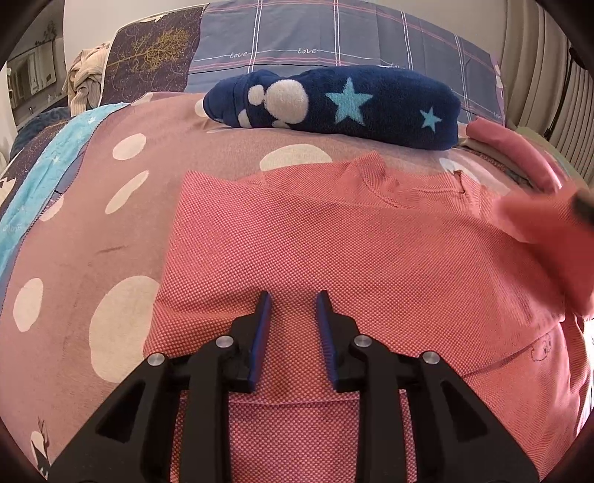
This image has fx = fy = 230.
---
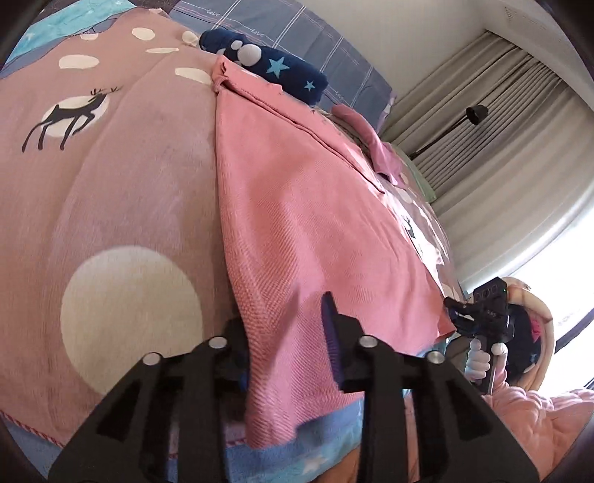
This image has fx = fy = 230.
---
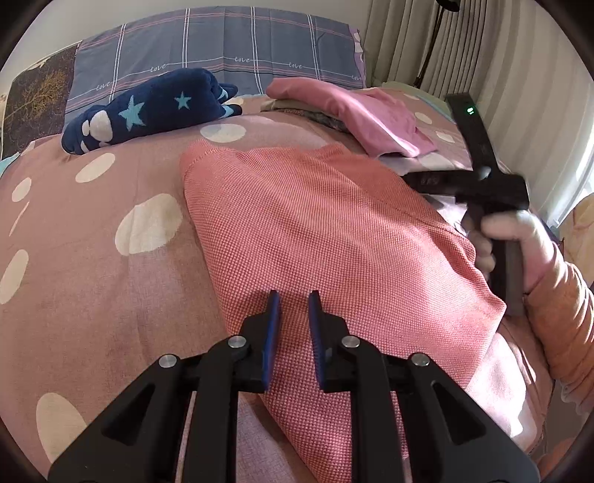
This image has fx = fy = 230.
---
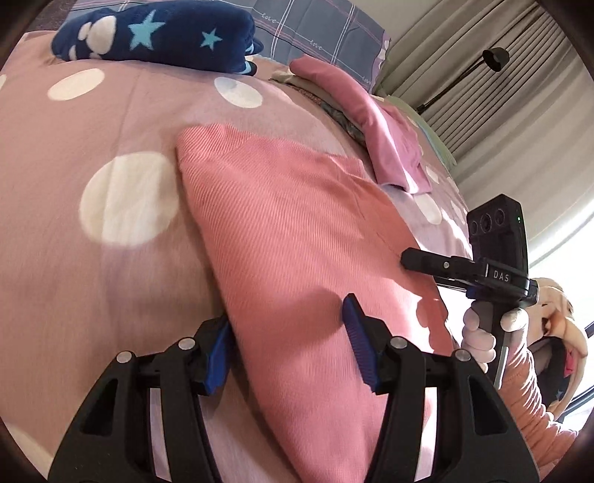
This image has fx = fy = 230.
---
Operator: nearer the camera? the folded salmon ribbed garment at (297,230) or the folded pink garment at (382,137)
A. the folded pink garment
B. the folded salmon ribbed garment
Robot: B
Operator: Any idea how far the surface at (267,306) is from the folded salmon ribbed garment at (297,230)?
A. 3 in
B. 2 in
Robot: B
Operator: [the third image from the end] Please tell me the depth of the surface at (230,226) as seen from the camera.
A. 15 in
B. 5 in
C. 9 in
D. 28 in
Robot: B
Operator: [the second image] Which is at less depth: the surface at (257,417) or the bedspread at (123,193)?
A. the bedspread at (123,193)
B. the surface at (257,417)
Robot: B
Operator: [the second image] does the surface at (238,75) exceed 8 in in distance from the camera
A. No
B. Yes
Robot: B
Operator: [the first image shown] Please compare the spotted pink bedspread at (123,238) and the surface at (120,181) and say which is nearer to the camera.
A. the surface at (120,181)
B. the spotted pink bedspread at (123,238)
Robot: B
